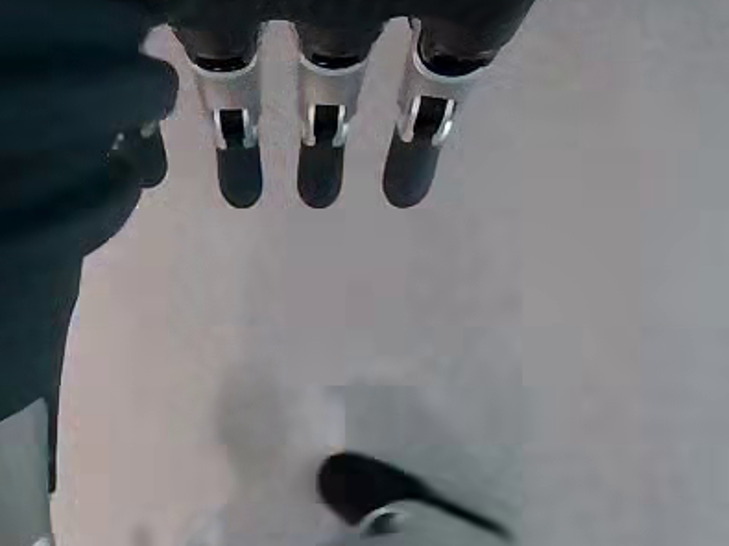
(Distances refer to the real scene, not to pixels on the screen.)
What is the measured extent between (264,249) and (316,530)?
0.299 m

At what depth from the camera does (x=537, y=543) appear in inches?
22.55

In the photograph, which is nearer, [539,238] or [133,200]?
[133,200]

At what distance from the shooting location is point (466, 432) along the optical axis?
0.602 m

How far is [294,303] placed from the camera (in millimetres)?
627

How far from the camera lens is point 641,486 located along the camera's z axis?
0.597 meters

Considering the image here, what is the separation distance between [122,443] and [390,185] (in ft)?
1.616

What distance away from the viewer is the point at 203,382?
1.957 ft

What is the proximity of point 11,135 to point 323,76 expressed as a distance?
0.125m

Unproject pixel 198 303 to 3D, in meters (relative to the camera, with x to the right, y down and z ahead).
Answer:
(-0.180, 0.032, 0.616)

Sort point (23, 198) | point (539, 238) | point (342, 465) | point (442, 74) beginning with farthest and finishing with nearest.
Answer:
point (539, 238) > point (342, 465) > point (442, 74) > point (23, 198)

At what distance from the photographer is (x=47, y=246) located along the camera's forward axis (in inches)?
2.59

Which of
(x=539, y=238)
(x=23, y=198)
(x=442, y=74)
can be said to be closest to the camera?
(x=23, y=198)

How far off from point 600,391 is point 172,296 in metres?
0.448

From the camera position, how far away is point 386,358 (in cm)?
61.8

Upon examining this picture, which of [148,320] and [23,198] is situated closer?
[23,198]

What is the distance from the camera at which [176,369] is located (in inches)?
23.46

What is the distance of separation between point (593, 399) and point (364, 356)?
8.84 inches

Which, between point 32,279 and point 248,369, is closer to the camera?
point 32,279

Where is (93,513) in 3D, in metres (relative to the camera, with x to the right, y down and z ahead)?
(-0.277, 0.248, 0.547)

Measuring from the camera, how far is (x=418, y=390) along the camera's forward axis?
0.611 meters

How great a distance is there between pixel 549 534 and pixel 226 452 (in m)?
0.321

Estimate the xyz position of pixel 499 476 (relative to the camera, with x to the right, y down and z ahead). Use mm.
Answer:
(131, 201, 591)
